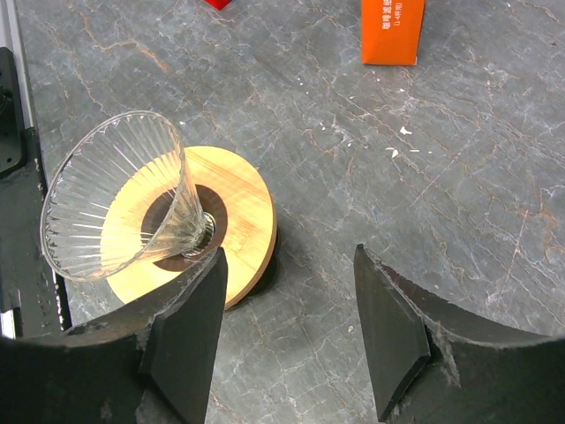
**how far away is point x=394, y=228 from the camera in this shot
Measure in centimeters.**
about 31.7 cm

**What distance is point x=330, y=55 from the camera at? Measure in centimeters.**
about 39.9 cm

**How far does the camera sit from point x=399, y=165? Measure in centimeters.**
about 33.7 cm

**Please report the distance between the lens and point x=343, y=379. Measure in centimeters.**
about 28.3 cm

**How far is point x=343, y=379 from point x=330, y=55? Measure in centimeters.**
about 31.2 cm

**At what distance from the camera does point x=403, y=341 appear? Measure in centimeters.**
about 8.4 cm

